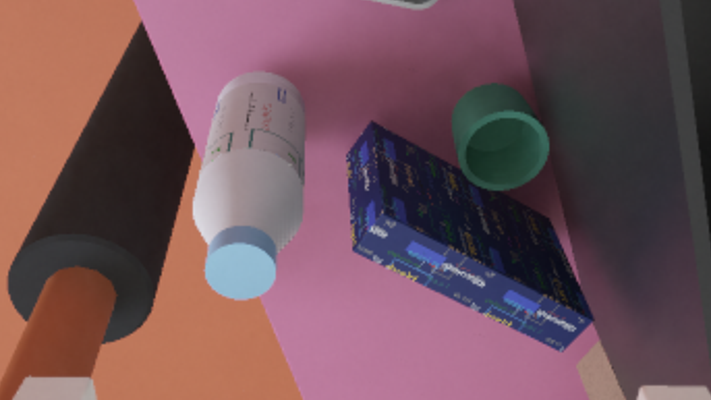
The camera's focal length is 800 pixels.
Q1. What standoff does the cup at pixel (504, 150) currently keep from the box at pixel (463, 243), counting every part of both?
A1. approx. 12 millimetres

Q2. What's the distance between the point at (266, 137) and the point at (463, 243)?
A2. approx. 116 millimetres

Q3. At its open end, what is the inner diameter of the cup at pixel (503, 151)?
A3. approx. 43 millimetres

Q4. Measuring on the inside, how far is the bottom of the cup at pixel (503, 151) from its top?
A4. approx. 35 millimetres

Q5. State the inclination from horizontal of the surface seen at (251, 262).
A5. approx. 0 degrees

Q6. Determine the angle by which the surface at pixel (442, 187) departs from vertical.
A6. approx. 0 degrees

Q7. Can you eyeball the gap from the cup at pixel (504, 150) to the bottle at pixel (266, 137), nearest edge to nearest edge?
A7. approx. 85 millimetres

